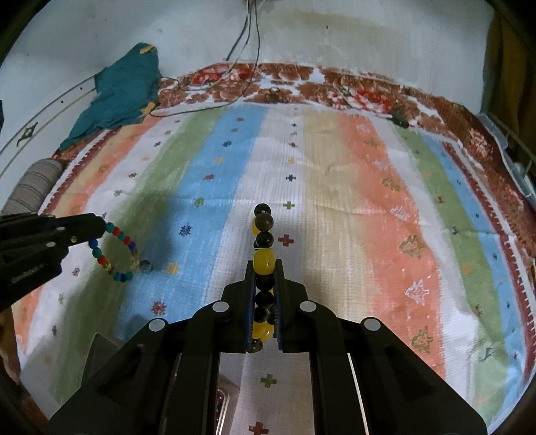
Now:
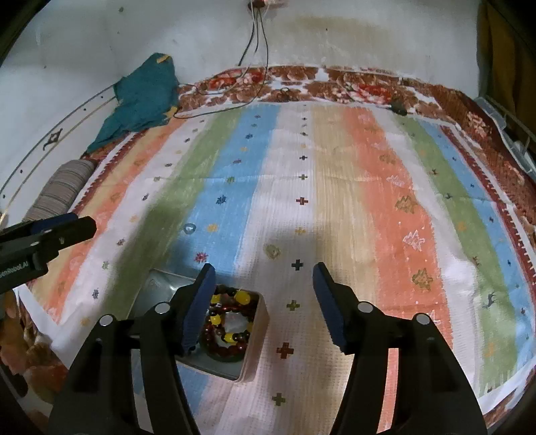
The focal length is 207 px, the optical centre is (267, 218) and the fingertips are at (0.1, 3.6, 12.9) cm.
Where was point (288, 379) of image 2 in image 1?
out of view
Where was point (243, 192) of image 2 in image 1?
[212, 222]
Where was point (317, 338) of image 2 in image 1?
[297, 420]
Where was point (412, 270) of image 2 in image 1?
[413, 330]
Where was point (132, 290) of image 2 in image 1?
[85, 338]
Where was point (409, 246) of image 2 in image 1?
[411, 301]
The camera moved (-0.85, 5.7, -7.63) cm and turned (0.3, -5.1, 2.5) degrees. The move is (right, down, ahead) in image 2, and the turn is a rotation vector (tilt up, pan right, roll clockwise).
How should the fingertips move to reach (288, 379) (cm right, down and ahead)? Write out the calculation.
Match in image 1: out of view, so can't triangulate
Depth by eye ~ 16.8 cm
Right of the camera ~ 2.2 cm
Down from the camera ~ 17.0 cm
Offset = (right, down, depth) - fingertips = (2.2, 17.0, 16.8) - (0.1, 3.6, 12.9) = (2.1, 13.4, 3.9) cm
Between the fingers? no
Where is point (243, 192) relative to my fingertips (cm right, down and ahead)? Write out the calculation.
Match in image 1: (212, 222)
Lens distortion: small
With the camera's turn undone = (212, 222) rotated by (-0.3, 5.1, -2.5) degrees = (232, 225)
Parallax in y = 225 - 192 = 33 px
Pixels from centre = 225 - 218 = 7 px
Depth = (focal length * move down - pixels from centre * move ahead) / parallax = (207 * 5.7 - 7 * (-7.63)) / 33 = (1179.9 - (-53.41)) / 33 = 1233.31 / 33 = 37.4 cm
Right of the camera ~ -4.5 cm
Down from the camera ~ -4.7 cm
Offset = (right, down, depth) - fingertips = (-4.5, -4.7, 37.4) - (0.1, 3.6, 12.9) = (-4.6, -8.3, 24.5) cm
Between the fingers? no
